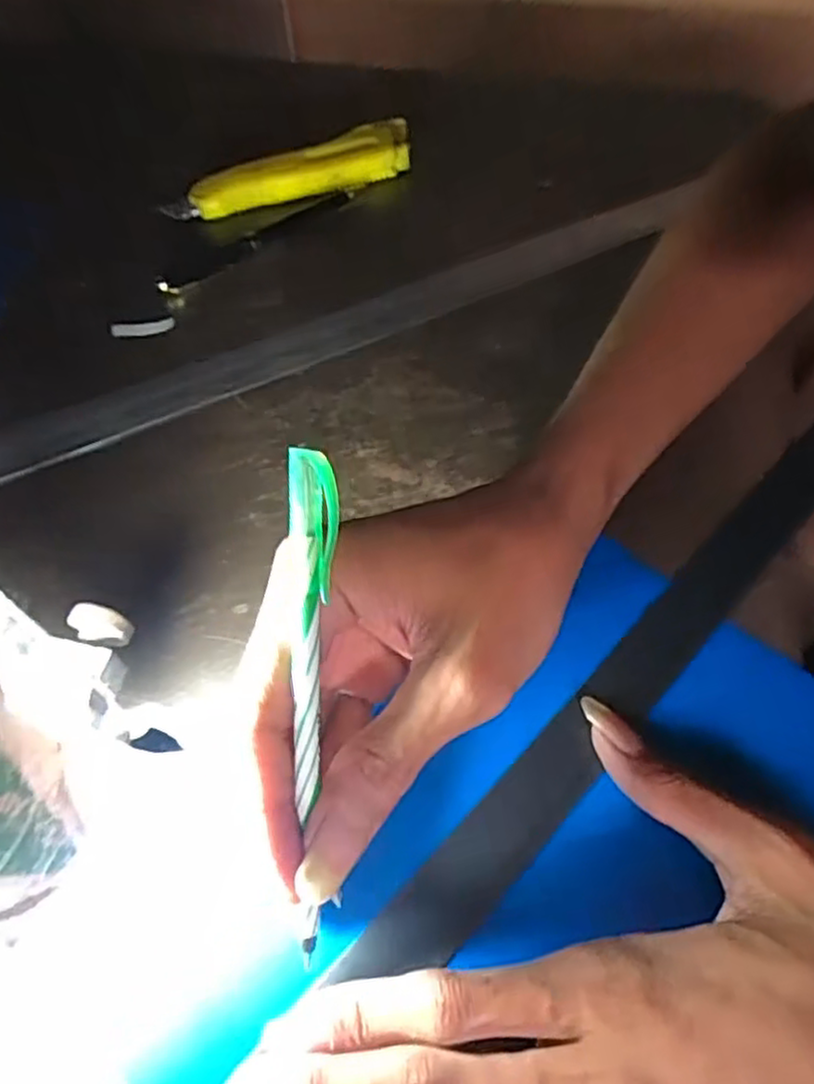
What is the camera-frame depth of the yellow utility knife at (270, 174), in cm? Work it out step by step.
Edges: (164, 214), (409, 137)
Real span across the view ≈ 15.5 cm
Span in the image = √((409 − 164)² + (214 − 137)²) = 257 px
Focal length ≈ 710 px
Distance = focal length × real span / span in the image = 710 × 15.5 / 257 = 42.8 cm
